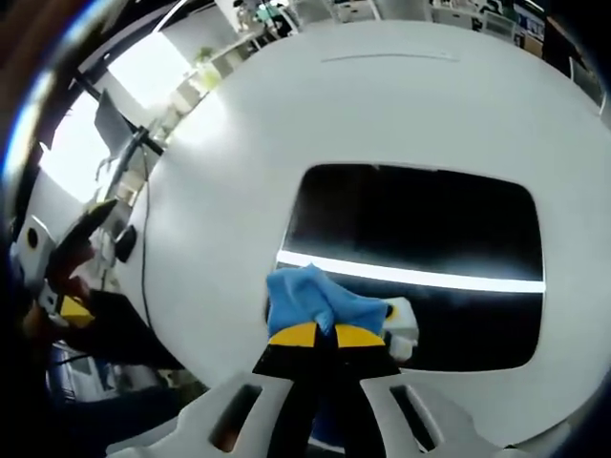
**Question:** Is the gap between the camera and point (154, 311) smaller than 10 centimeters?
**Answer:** no

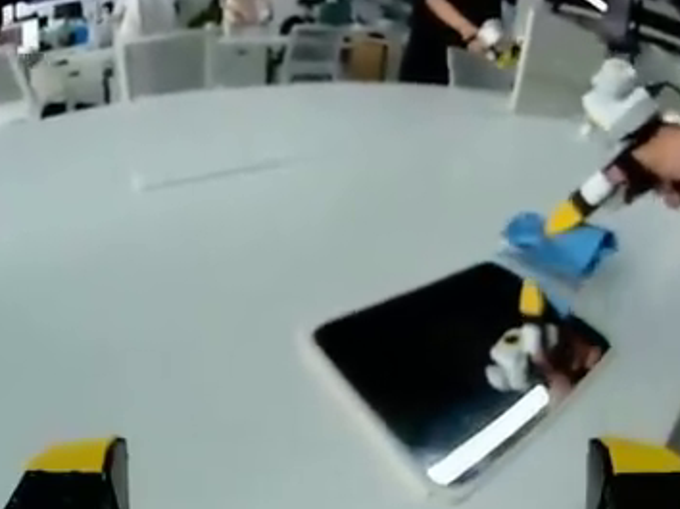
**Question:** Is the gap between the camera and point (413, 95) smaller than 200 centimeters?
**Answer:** yes

